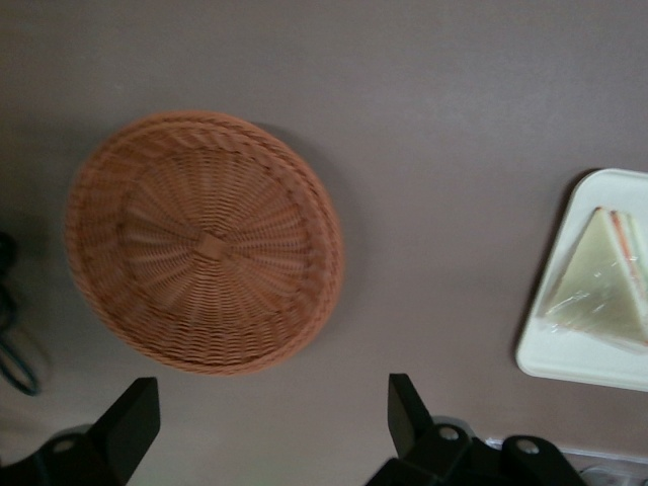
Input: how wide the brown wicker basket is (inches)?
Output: The breadth of the brown wicker basket is about 11.4 inches.
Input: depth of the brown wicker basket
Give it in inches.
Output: The camera sees the brown wicker basket at a depth of 17.6 inches.
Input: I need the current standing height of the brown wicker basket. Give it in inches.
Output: As it sits, the brown wicker basket is 2.3 inches tall.
